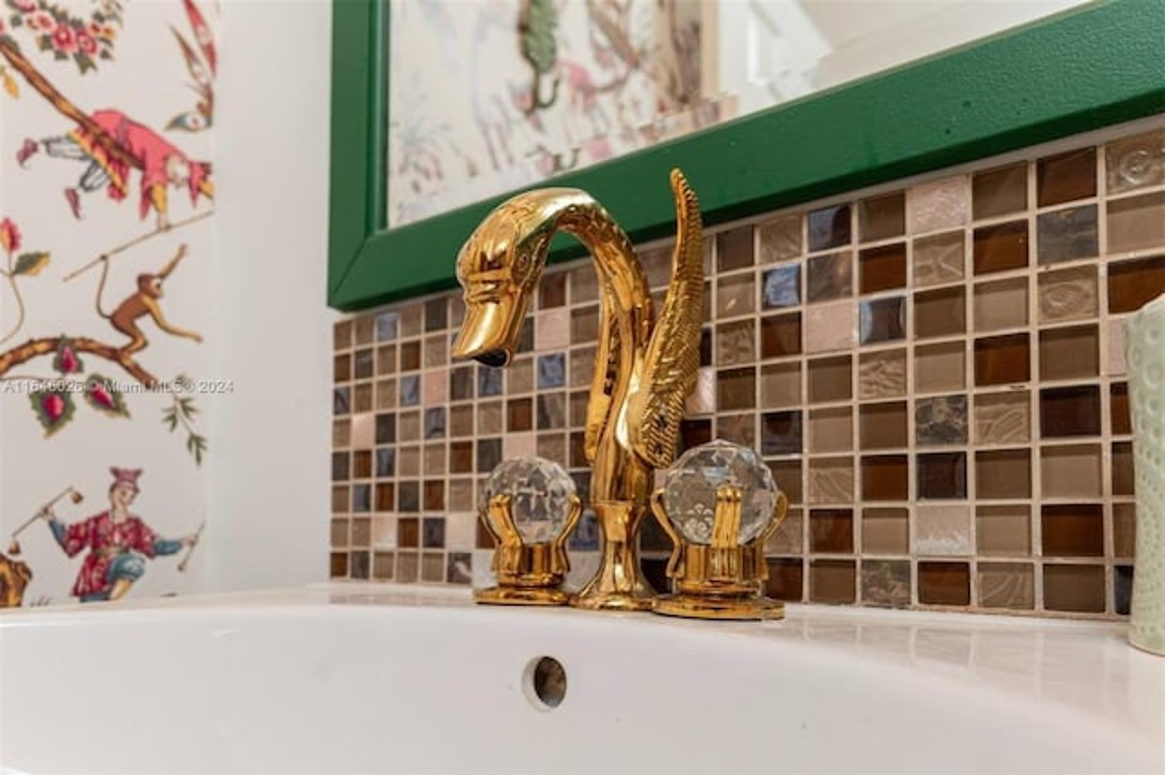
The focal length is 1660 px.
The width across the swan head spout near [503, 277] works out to 3.6 cm.
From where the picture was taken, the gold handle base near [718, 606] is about 73.0 cm away.
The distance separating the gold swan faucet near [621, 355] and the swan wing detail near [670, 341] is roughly 2.9 cm.
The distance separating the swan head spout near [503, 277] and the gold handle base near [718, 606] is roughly 17.2 cm.
